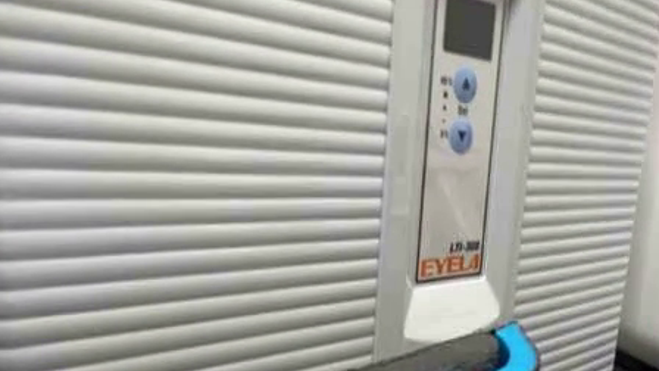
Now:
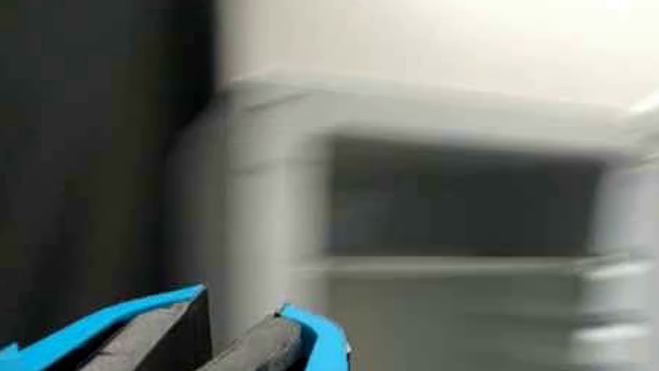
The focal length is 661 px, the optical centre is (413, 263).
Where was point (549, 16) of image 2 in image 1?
out of view
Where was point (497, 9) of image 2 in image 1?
out of view
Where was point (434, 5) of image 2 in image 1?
out of view
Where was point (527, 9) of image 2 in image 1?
out of view
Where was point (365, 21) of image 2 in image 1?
out of view
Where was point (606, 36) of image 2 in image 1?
out of view
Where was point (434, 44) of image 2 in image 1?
out of view
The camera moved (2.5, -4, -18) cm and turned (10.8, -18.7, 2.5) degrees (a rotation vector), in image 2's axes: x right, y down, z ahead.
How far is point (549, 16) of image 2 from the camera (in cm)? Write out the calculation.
Same point in image 1: out of view, so can't triangulate
Estimated depth ≈ 55.4 cm
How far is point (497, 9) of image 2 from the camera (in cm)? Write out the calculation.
Same point in image 1: out of view, so can't triangulate
Estimated depth ≈ 55.1 cm
